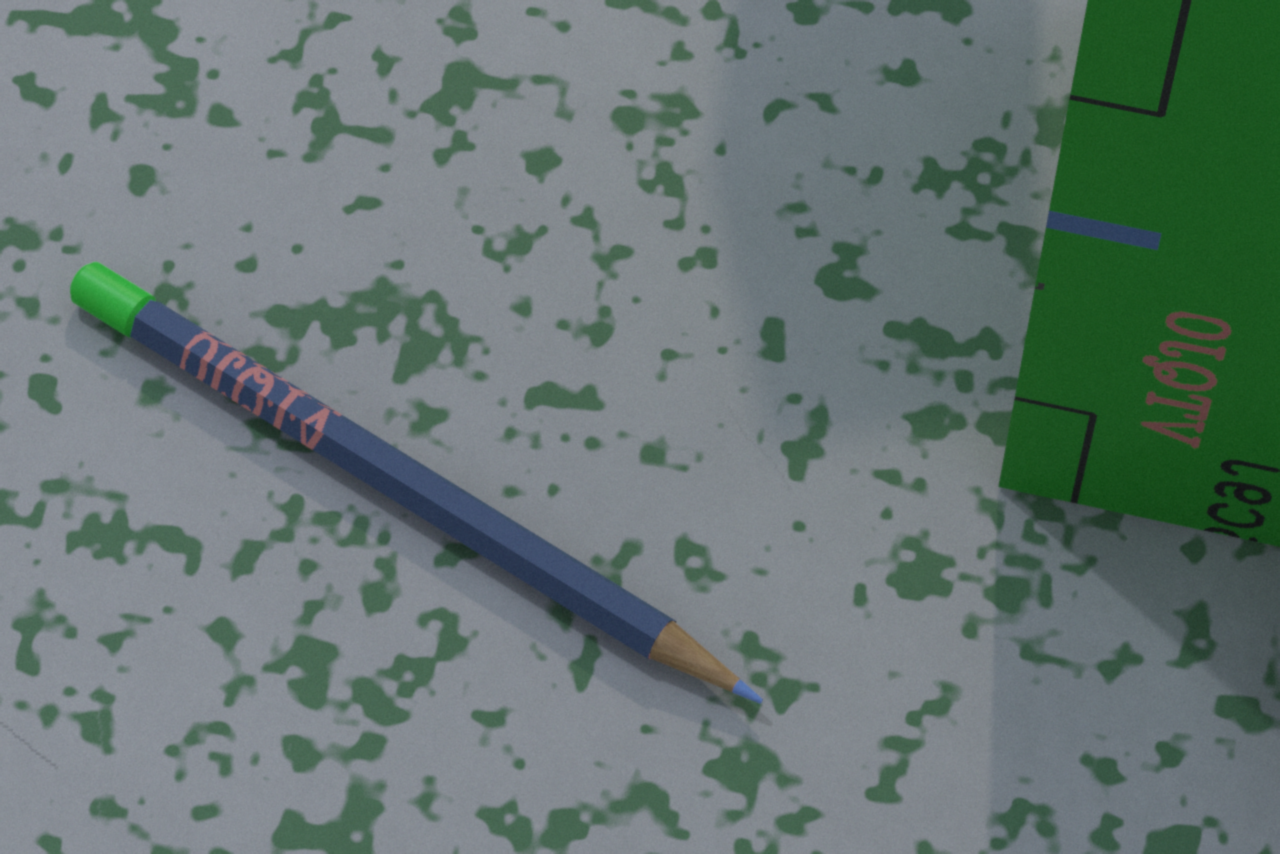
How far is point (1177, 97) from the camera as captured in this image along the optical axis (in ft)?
1.434

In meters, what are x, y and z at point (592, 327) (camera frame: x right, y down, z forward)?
(-0.008, -0.016, 0.550)

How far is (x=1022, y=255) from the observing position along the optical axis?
557mm

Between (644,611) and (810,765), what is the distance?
0.035 metres

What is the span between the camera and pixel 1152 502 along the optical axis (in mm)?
526

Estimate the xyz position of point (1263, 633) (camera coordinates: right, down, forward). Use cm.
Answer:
(9.7, 3.2, 52.1)

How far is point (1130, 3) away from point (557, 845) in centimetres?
16.0

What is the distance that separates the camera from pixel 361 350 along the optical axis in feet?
1.797

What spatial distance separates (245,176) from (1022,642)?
153mm

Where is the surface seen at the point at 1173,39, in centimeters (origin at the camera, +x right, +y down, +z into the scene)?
(6.8, -4.9, 42.7)

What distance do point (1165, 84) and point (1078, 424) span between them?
0.088 metres

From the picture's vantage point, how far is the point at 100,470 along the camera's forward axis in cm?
53.6

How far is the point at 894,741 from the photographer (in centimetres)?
51.2

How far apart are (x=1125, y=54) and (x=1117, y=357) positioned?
0.236 ft

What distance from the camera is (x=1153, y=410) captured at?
0.503 m

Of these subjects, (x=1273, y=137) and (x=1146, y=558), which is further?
(x=1146, y=558)

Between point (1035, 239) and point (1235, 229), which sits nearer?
point (1235, 229)

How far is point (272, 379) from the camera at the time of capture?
1.759ft

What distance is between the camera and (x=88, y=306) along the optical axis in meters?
0.546

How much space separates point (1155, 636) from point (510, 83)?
0.147m
